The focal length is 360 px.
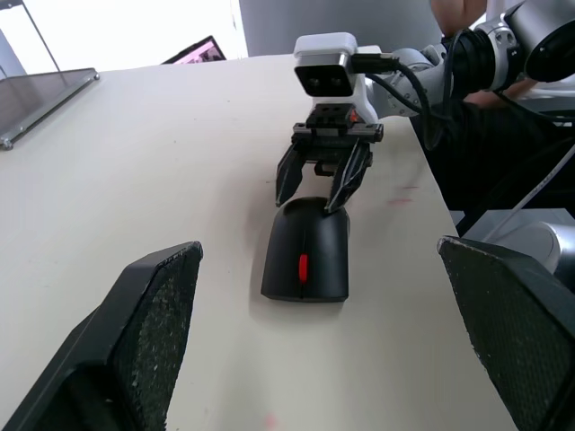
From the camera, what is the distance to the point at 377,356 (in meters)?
0.202

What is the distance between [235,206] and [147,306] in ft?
0.879

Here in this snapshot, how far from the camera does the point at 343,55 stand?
0.253 m

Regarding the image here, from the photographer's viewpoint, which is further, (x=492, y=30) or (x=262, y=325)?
(x=492, y=30)

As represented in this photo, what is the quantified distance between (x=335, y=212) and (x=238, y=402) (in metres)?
0.140

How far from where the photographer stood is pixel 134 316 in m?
0.062

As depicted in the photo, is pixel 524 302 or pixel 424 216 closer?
pixel 524 302

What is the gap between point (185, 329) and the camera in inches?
3.50

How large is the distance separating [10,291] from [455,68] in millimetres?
430

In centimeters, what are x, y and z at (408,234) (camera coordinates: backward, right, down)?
(-27.4, 8.9, 1.4)

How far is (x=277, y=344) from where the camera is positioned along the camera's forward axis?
0.713 ft

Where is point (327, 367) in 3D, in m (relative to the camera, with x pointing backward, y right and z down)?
(-0.201, 0.019, 0.086)

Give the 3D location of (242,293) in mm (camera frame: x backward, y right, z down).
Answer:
(-252, -36, 54)

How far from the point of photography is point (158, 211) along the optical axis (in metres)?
0.343

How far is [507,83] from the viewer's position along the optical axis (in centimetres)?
32.7

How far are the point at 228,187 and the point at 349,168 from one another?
0.452 ft

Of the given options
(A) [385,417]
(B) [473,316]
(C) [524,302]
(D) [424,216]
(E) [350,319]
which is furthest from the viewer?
(D) [424,216]

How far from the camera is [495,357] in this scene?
0.256 feet

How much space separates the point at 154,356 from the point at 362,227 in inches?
9.24

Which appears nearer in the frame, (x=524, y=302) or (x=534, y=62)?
(x=524, y=302)

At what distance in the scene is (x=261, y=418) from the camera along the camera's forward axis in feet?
0.607

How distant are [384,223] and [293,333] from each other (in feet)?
0.393

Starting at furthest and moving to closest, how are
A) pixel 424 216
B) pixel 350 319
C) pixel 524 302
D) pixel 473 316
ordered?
1. pixel 424 216
2. pixel 350 319
3. pixel 473 316
4. pixel 524 302
